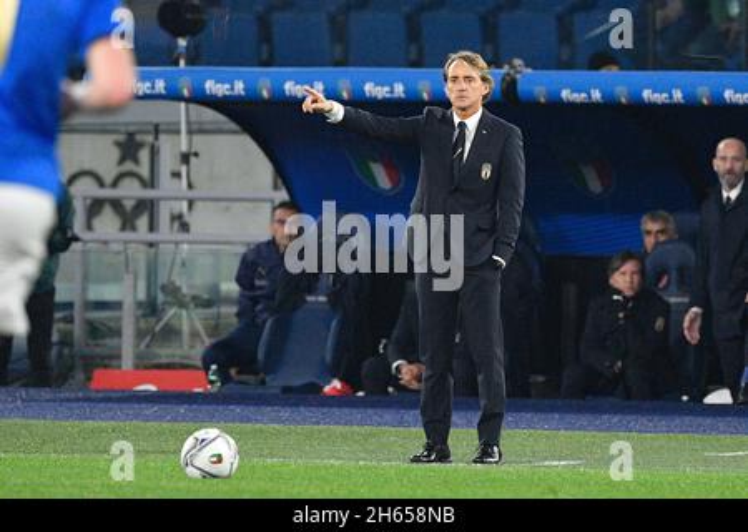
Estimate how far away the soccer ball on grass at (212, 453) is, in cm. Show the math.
Edge pixels: (179, 454), (239, 454)
Real span ≈ 25.2 cm
Span in the image = 239 - 179 = 60 px
Focal length ≈ 2420 px
Distance from the camera = focal length × real span / span in the image = 2420 × 25.2 / 60 = 1016.4 cm
